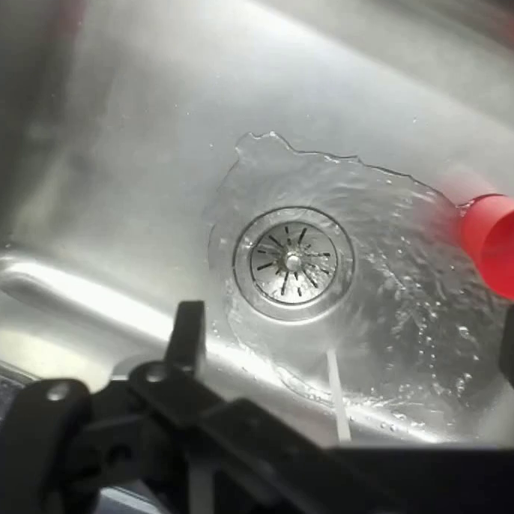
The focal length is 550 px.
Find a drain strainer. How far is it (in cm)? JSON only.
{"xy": [295, 253], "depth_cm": 51.1}
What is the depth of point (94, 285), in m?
0.508
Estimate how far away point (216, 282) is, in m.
0.519
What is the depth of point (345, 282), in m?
0.518
